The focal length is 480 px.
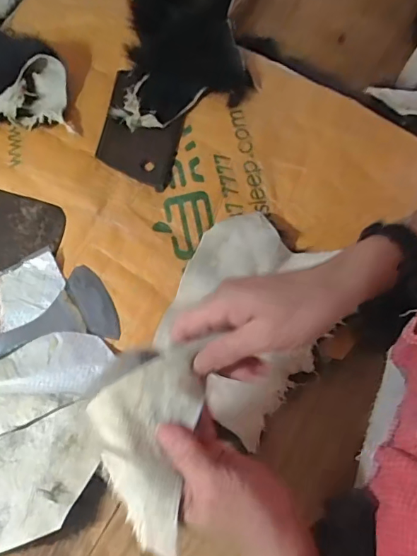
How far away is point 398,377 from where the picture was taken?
378 mm

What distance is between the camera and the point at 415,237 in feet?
1.229

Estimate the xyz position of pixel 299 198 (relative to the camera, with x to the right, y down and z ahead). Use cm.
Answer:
(10.1, -8.7, 55.9)

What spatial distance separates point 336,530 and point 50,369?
28.9 centimetres

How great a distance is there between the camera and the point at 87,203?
0.545m

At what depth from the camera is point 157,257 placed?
0.515 metres

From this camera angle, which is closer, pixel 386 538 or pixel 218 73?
pixel 386 538

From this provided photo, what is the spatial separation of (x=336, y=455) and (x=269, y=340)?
0.790 ft

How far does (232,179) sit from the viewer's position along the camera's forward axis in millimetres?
569

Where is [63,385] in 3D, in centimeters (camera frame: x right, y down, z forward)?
(-14.2, 10.6, 44.9)

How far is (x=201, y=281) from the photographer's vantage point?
0.498 meters

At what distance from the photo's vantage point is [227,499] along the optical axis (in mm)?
292

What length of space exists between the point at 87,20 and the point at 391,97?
0.395 meters

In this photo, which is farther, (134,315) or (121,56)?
(121,56)

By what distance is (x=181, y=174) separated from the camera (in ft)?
1.878

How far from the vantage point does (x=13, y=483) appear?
1.372 ft

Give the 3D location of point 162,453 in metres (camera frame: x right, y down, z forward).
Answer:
(-0.033, 0.124, 0.322)

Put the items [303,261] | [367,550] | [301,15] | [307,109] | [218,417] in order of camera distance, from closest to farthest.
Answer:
[367,550] < [218,417] < [303,261] < [307,109] < [301,15]

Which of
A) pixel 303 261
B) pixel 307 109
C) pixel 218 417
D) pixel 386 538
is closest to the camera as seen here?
pixel 386 538

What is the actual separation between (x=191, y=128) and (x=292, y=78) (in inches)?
5.59

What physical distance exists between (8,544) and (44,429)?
10.3cm

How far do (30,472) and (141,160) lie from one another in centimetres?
36.6

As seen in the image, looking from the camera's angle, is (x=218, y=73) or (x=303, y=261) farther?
(x=218, y=73)
